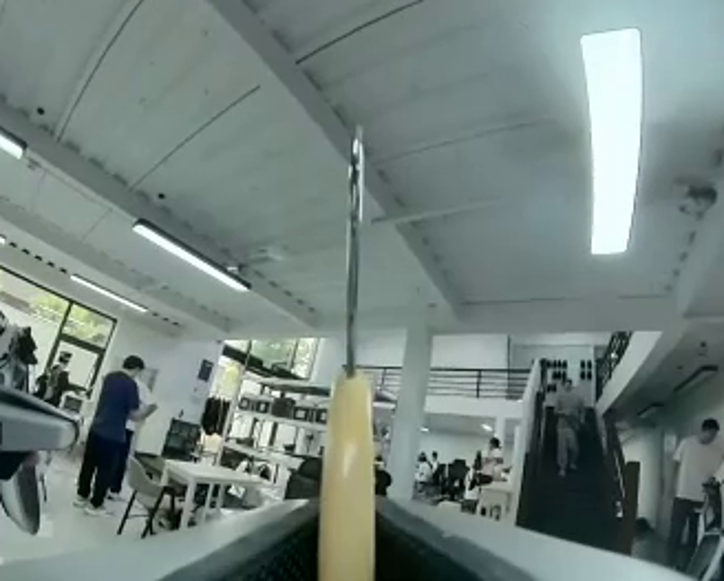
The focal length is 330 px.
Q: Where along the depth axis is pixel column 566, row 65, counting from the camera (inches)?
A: ~47.2 inches
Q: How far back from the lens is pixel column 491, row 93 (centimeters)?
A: ~143.0 centimeters
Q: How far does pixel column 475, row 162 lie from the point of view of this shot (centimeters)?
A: ~181.3 centimeters
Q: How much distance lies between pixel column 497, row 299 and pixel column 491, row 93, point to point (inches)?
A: ~82.4 inches
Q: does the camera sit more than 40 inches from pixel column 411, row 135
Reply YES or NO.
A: YES
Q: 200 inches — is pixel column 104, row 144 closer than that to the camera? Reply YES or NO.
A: YES
